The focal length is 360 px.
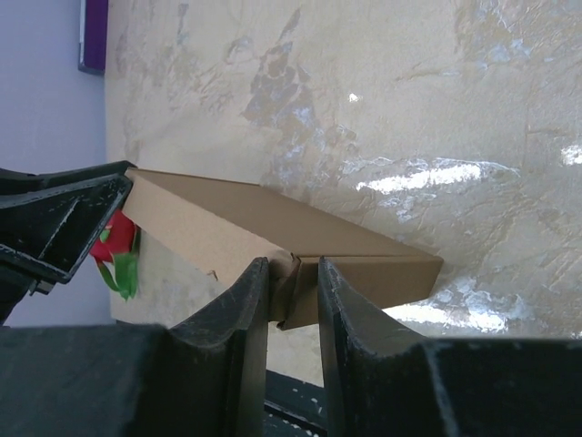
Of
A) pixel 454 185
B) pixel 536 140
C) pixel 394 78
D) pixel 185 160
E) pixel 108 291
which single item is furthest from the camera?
pixel 108 291

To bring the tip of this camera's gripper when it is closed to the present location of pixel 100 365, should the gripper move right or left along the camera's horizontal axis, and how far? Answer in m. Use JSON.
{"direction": "left", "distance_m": 0.016}

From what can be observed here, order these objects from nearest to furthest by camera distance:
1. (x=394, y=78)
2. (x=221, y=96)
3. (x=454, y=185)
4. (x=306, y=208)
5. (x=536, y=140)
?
(x=536, y=140)
(x=454, y=185)
(x=394, y=78)
(x=306, y=208)
(x=221, y=96)

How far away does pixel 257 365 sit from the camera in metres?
0.104

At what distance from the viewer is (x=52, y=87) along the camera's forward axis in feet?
2.312

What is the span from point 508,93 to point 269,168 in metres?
0.214

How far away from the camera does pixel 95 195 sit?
0.255 metres

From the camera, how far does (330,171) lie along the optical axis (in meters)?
0.298

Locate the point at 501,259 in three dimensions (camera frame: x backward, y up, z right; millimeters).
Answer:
(-205, -21, 117)

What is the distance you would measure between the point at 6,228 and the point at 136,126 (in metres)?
0.412

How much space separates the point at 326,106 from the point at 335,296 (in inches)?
9.11

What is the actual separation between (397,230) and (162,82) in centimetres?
45.0

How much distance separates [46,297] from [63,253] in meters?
0.528

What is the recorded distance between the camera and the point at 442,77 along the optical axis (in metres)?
0.229

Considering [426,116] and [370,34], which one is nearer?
[426,116]

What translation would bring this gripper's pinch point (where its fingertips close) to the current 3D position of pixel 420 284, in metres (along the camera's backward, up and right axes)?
(-0.072, -0.020, 0.077)

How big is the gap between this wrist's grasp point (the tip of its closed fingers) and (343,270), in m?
0.026

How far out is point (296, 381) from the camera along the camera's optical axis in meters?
0.329

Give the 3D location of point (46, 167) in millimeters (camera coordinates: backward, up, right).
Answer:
(-689, 109, -490)

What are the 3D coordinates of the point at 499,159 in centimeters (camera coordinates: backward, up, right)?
(-20.5, 3.7, 11.7)

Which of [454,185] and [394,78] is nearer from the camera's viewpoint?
[454,185]

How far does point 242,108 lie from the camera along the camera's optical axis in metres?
0.387

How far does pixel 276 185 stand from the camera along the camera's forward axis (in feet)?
1.135

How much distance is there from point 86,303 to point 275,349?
0.549 m

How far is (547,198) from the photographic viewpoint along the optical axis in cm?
18.9

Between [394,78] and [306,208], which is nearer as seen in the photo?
[394,78]

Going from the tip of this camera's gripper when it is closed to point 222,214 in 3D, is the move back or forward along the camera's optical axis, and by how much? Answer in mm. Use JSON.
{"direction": "forward", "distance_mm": 42}
